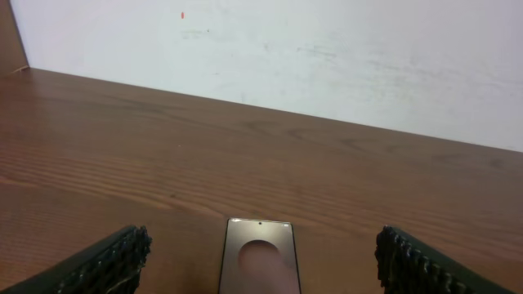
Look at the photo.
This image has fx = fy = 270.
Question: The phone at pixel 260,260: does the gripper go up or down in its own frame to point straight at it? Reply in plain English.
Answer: It's down in the gripper's frame.

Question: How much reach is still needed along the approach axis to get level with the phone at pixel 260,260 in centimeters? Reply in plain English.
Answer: About 12.2 cm.

